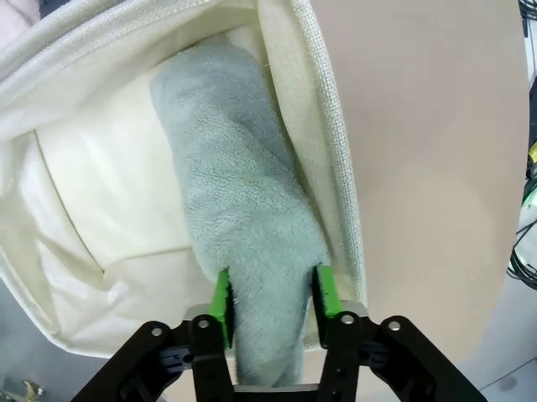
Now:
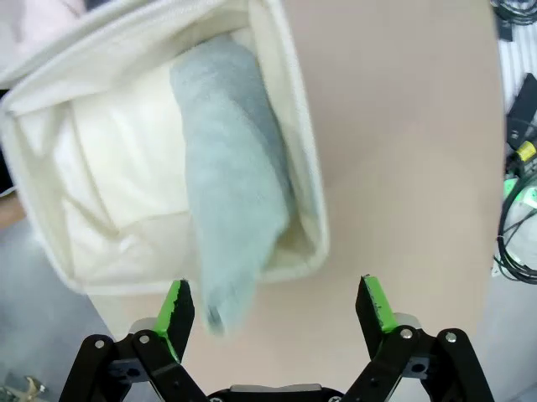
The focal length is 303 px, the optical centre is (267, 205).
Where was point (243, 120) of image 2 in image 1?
[252, 161]
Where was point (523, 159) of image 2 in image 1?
[534, 161]
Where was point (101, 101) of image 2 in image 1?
[69, 122]
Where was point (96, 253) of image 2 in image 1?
[81, 300]
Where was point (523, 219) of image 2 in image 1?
[533, 223]
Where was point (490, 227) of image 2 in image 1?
[505, 242]
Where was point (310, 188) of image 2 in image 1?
[344, 255]
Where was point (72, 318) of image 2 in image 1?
hidden
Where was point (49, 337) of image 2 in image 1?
[42, 341]
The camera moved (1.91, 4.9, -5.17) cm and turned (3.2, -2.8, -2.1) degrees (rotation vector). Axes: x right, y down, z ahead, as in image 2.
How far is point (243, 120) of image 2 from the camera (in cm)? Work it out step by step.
Same point in image 1: (252, 161)
Lens distortion: small
Corrected for the turn = (252, 161) rotated by (-3.2, 2.8, 2.1) degrees = (268, 178)
Parallax in y = 178 - 120 = 58 px
Pixels from centre = 178 - 205 = -27 px
Depth = (focal length × move down - pixels from centre × move ahead) / parallax = (303 × 4.9 - (-27) × (-5.17)) / 58 = (1484.7 - 139.59) / 58 = 1345.11 / 58 = 23.2 cm
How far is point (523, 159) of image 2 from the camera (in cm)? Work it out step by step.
Same point in image 1: (534, 161)
Lens distortion: too large to triangulate
Estimated depth ≈ 42.5 cm
